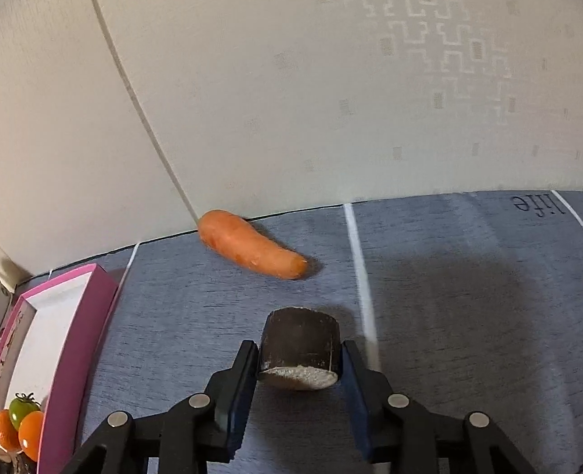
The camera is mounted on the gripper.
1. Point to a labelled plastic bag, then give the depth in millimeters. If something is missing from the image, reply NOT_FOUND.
NOT_FOUND
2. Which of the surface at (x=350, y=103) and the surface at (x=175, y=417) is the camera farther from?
The surface at (x=350, y=103).
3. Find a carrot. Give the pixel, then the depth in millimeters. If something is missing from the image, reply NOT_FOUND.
(x=251, y=244), 170 millimetres
